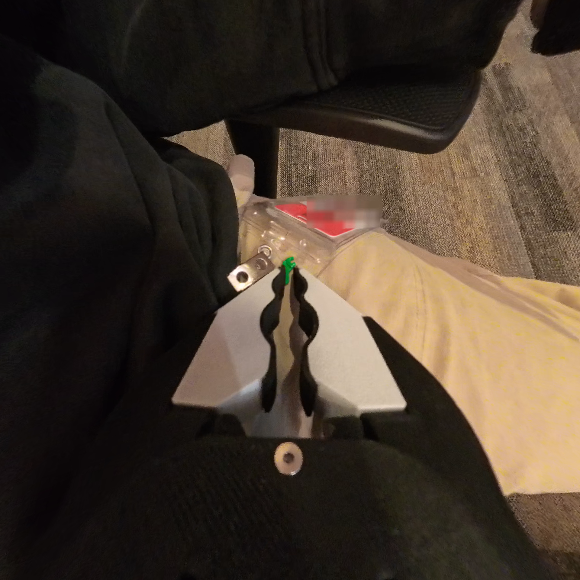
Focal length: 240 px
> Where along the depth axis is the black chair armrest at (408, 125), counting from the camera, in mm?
139
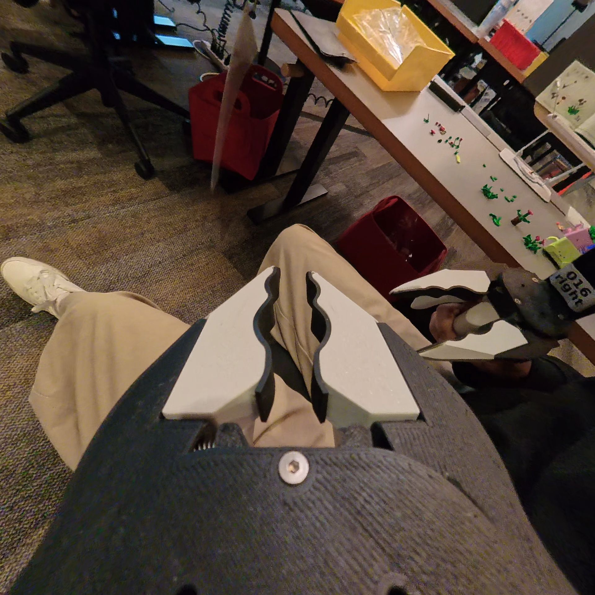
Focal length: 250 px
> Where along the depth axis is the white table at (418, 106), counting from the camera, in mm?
701
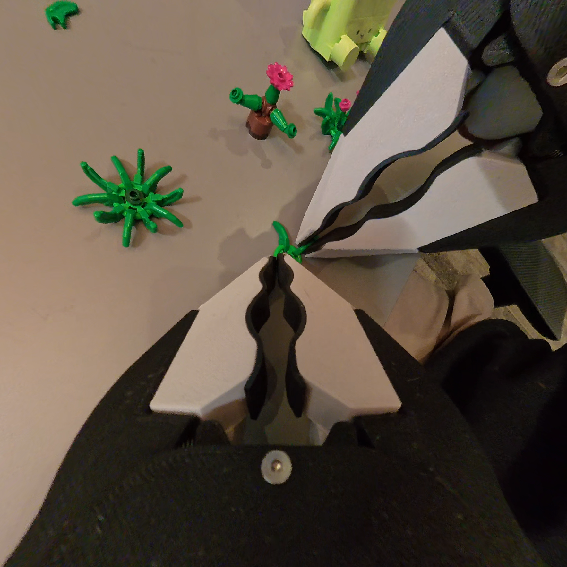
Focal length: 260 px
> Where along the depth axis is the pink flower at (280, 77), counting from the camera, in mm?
137
